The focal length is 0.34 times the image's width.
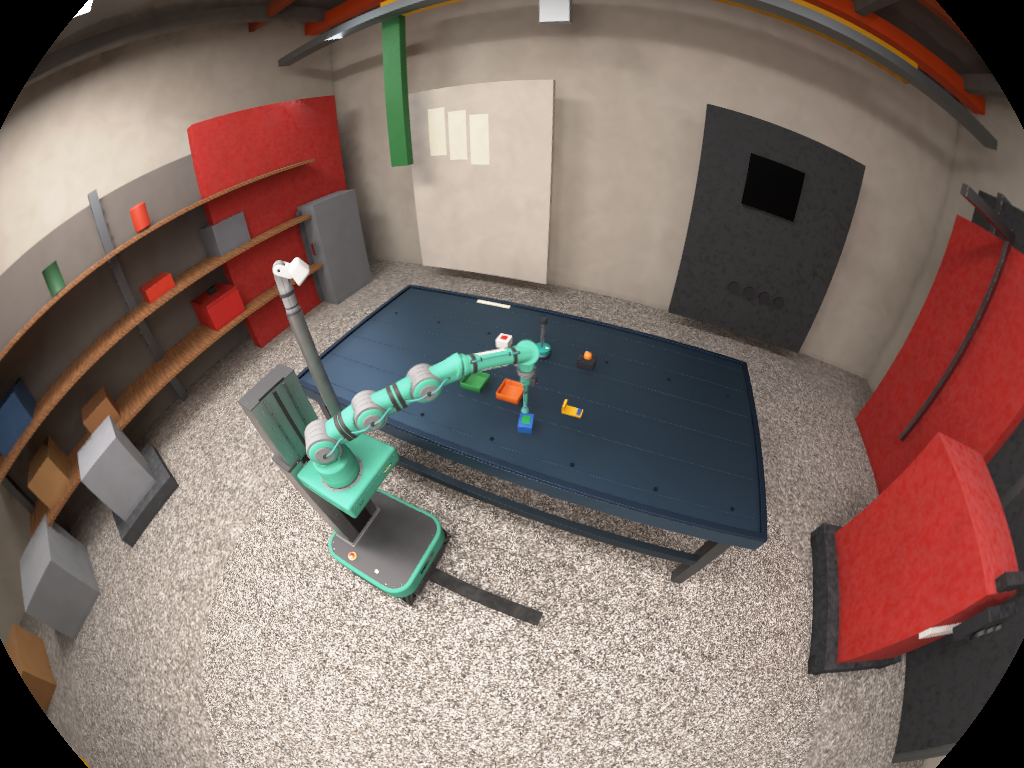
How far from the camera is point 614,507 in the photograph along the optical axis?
1.198 m

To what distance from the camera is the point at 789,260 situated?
242.6 cm

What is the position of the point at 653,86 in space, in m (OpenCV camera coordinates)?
(1.376, -2.894, 2.265)

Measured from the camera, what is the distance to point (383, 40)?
80.17 inches

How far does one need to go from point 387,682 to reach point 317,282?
427.1 cm

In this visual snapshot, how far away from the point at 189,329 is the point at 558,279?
452.6cm

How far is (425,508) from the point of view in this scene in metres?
2.008

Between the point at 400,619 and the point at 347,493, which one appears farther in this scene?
the point at 400,619

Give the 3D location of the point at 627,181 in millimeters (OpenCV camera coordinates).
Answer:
(1215, -2130, 3056)

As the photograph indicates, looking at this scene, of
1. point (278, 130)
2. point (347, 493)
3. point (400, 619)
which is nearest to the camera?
point (347, 493)

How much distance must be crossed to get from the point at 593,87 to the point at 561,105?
0.403m

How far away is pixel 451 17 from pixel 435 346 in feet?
13.061

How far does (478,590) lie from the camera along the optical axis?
5.282ft

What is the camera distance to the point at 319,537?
179.7cm

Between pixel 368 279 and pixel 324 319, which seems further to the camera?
pixel 368 279

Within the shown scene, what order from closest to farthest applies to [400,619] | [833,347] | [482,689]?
[482,689] < [400,619] < [833,347]

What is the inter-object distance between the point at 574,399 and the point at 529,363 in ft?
1.562

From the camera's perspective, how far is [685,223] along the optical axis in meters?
3.080

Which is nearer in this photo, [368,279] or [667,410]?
[667,410]

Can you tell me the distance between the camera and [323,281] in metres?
3.811

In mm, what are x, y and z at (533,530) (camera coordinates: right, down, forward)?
(127, 864, 1907)

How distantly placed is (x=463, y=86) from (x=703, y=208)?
2662 mm

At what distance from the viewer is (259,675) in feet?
3.472
